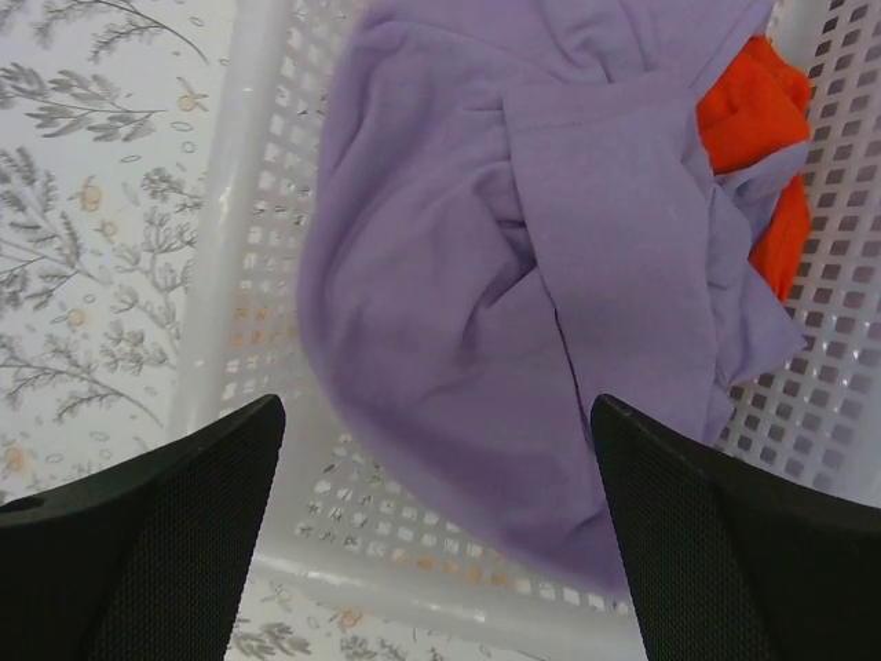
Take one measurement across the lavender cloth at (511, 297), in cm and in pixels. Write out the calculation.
Real size ≈ 20.4 cm
Edge pixels: (299, 297), (772, 297)
Size in pixels = 772 - 299 = 473 px
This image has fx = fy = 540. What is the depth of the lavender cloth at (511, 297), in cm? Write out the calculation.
Distance = focal length · real size / size in pixels = 540 · 20.4 / 473 = 23.3 cm
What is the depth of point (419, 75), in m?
0.225
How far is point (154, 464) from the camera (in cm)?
9.3
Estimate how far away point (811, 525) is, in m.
0.064
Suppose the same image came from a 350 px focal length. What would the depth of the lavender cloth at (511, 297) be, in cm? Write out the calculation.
Distance = focal length · real size / size in pixels = 350 · 20.4 / 473 = 15.1 cm
